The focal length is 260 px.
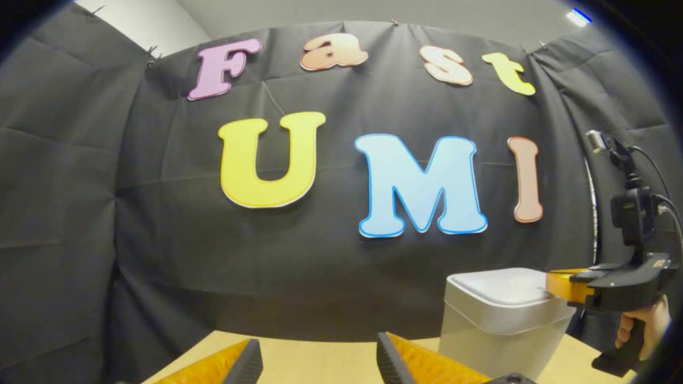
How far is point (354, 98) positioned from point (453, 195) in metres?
0.47

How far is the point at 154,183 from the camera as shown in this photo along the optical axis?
77.5cm

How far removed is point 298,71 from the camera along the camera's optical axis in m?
0.83

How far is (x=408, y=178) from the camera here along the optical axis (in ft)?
2.42

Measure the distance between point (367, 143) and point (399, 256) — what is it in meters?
0.39

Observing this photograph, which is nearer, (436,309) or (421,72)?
(436,309)

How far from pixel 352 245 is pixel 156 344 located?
0.97 m

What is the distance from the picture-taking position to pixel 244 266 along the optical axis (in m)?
0.71

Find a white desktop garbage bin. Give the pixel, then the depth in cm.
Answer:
[505, 321], 25.5 cm

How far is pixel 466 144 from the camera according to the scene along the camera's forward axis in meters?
0.75

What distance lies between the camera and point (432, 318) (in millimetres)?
661

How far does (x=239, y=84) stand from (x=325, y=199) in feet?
2.00

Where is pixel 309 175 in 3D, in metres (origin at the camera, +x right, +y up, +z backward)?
(-0.095, 0.058, -0.753)

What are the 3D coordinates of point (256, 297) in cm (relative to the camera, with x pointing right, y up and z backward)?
(-26.4, -37.1, -69.0)

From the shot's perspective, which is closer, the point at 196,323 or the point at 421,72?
the point at 196,323

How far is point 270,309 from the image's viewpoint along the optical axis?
683 mm

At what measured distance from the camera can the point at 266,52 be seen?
864 millimetres
